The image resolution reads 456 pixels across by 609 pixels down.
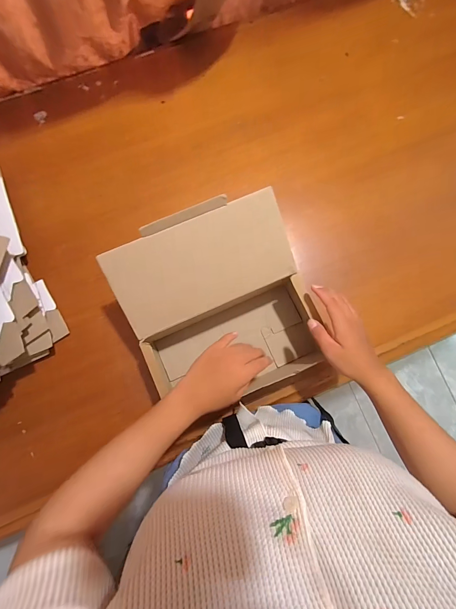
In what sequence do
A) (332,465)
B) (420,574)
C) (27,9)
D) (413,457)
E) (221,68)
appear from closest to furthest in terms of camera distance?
1. (420,574)
2. (332,465)
3. (413,457)
4. (27,9)
5. (221,68)

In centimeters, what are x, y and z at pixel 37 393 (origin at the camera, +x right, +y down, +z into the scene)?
(-33.3, 15.5, 51.5)

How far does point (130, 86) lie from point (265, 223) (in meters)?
0.459

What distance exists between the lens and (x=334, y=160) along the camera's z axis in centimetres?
59.7

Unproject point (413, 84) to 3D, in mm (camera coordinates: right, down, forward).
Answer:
(390, -461, 619)

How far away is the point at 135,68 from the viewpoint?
2.048 ft

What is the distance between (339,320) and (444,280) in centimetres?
31.3

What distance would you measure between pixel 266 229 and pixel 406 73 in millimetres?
533

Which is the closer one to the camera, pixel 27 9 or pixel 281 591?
pixel 281 591

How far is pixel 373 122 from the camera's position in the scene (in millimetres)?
607

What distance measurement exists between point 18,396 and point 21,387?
0.016 m

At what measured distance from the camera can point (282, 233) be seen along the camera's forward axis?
444 mm

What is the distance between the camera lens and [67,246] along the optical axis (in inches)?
22.38

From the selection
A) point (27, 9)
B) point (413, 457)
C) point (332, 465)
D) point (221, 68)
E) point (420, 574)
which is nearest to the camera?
point (420, 574)

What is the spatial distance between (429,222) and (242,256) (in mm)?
408

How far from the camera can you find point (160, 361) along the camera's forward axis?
527 mm

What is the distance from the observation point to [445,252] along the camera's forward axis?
575mm

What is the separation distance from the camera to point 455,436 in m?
1.251

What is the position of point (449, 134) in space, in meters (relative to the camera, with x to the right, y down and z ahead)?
(0.447, -0.343, 0.595)

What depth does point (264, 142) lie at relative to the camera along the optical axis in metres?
0.589

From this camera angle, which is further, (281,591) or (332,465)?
(332,465)

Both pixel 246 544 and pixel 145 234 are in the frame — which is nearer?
pixel 246 544

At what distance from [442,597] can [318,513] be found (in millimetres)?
76
